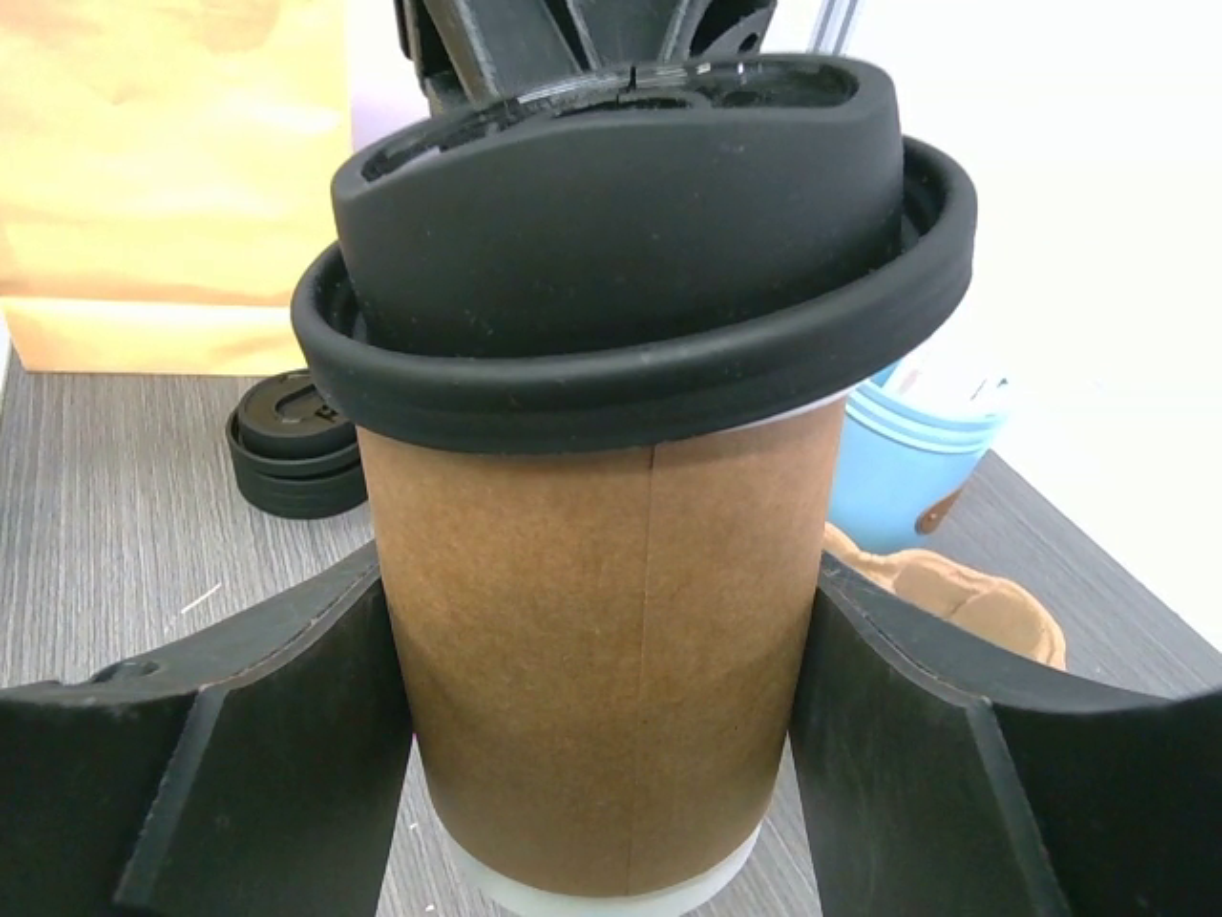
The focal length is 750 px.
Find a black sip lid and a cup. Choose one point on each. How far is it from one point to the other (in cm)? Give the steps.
Black sip lid: at (659, 253), depth ≈ 7.0 cm
Cup: at (600, 514), depth ≈ 8.0 cm
Difference across the image ≈ 2.6 cm
Depth difference = 8.0 - 7.0 = 1.0 cm
Total distance = sqrt(difference across the image^2 + depth difference^2) = sqrt(2.6^2 + 1.0^2) = 2.8 cm
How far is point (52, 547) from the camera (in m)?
0.40
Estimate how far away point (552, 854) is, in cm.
11.2
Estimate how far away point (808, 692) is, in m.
0.12
